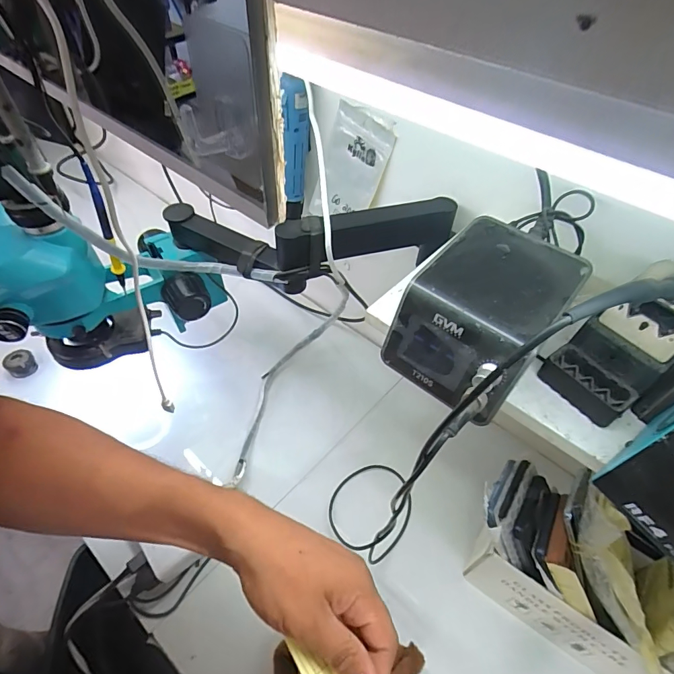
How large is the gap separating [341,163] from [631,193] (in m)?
0.452

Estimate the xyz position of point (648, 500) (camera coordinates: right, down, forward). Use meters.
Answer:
(0.176, 0.093, 0.233)

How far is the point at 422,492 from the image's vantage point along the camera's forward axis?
51.5cm

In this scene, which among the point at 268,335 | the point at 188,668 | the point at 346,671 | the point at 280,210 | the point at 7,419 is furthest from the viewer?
the point at 268,335

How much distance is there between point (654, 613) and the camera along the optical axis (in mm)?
377

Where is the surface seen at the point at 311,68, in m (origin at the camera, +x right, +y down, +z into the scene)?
(-0.010, -0.106, 0.162)

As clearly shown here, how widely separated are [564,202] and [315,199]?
13.60 inches

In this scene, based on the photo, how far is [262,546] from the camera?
0.931 feet

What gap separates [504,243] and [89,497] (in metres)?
0.354

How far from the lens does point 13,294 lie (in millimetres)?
388

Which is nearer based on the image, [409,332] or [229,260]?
[409,332]

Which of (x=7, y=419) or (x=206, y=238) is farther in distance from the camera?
(x=206, y=238)

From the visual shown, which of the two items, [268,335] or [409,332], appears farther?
[268,335]

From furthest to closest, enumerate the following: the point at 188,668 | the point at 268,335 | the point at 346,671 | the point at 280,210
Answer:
the point at 268,335 → the point at 188,668 → the point at 346,671 → the point at 280,210

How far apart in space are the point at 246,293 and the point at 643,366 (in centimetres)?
65.2

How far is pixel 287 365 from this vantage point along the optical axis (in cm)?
67.8

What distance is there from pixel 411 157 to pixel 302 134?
5.63 inches

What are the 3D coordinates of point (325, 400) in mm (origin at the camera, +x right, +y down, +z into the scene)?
(-19, 107, 694)

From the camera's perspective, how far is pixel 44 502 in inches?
11.71

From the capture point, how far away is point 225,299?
1.897 ft

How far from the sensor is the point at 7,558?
1110 mm

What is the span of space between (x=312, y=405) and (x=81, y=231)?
429mm

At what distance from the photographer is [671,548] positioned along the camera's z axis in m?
0.232
